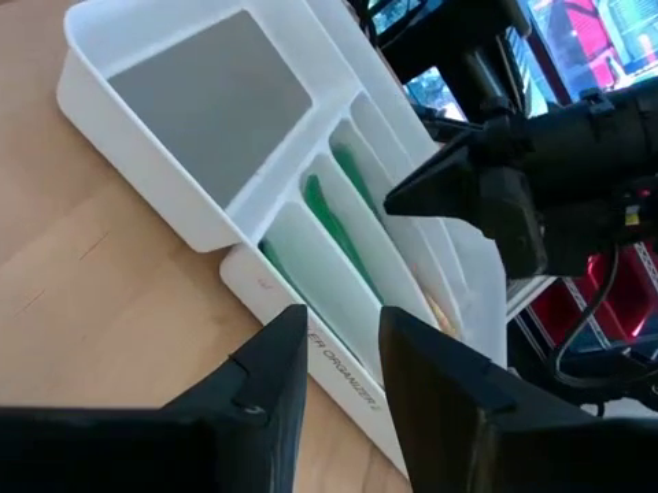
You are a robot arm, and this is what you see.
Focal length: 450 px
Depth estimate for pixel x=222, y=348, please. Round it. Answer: 9 in
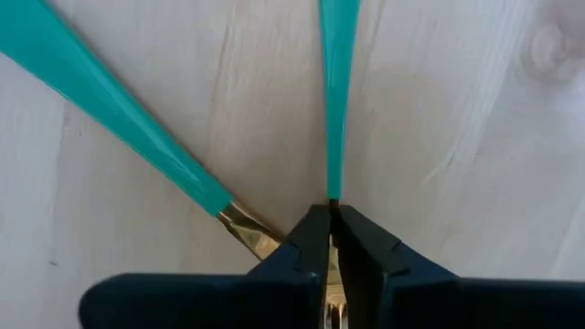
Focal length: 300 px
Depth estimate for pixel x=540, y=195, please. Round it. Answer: 4 in
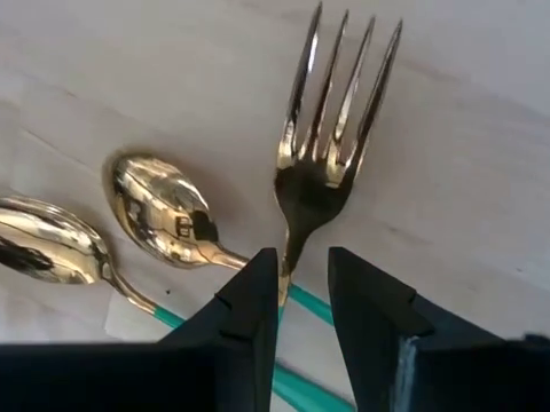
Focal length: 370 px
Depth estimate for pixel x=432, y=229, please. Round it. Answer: 5 in
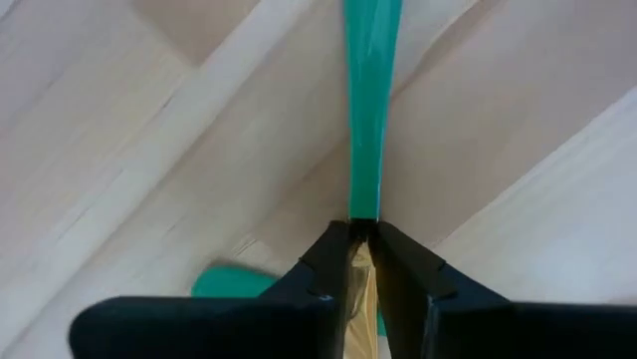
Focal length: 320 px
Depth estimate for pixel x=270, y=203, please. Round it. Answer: 4 in
